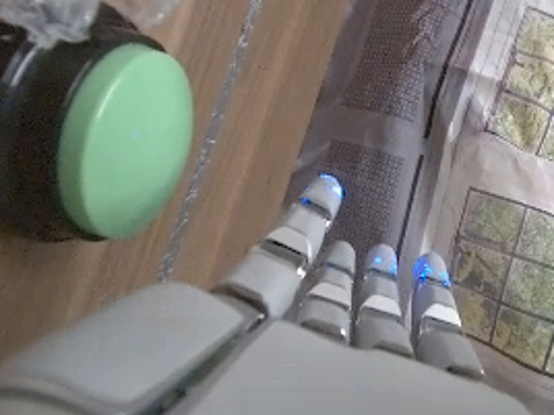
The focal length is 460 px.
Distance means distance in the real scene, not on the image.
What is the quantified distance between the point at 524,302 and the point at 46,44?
461mm

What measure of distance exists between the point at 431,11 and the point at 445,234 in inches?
9.92

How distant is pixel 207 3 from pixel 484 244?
35.9 cm

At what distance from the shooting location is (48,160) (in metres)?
0.182

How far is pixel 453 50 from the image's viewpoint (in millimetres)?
525

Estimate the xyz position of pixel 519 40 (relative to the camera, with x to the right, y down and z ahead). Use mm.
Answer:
(285, -190, 504)

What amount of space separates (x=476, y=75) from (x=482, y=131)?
0.207 ft

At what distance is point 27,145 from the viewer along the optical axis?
0.596ft

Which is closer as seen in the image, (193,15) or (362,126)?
(193,15)

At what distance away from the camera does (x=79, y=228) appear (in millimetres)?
204

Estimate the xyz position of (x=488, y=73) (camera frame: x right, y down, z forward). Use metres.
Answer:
(0.245, -0.150, 0.505)

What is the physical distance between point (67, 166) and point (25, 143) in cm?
1.2

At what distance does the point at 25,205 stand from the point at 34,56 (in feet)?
0.150

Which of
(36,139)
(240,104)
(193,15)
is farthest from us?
(240,104)

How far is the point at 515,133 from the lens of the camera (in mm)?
489

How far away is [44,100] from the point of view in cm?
17.9

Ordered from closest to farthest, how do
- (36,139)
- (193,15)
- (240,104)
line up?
(36,139) → (193,15) → (240,104)

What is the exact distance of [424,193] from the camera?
0.529 meters

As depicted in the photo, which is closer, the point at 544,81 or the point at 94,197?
the point at 94,197

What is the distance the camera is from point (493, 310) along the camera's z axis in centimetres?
48.2

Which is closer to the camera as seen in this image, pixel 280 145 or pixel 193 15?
pixel 193 15

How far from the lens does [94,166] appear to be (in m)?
0.186

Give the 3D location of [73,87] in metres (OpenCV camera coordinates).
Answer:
(-0.059, -0.034, 0.180)
